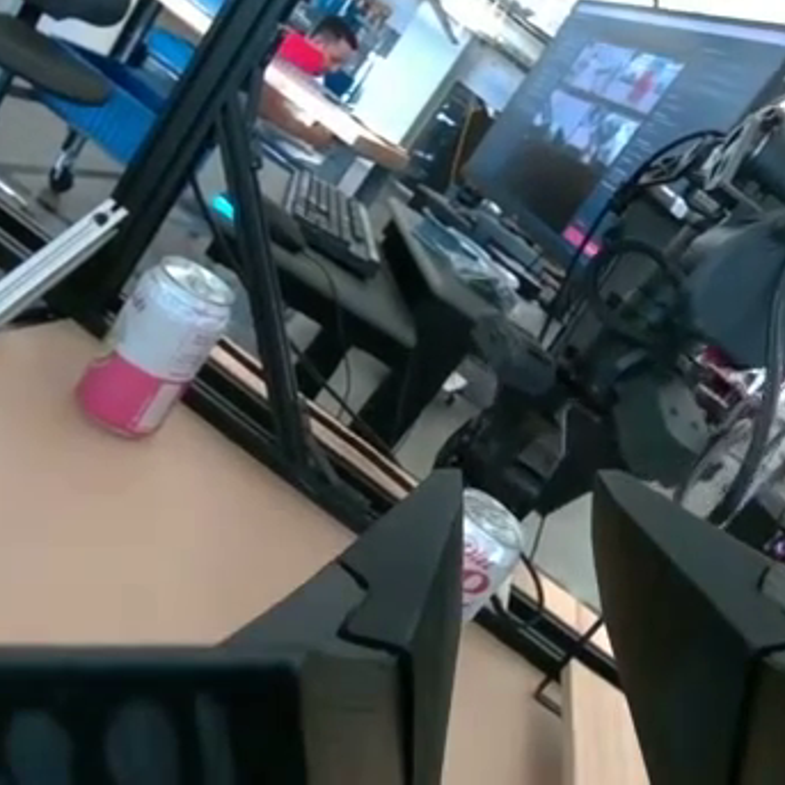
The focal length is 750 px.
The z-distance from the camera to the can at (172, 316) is 49.2 cm.
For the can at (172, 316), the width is 6.1 cm.
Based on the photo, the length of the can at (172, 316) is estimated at 12.7 cm.
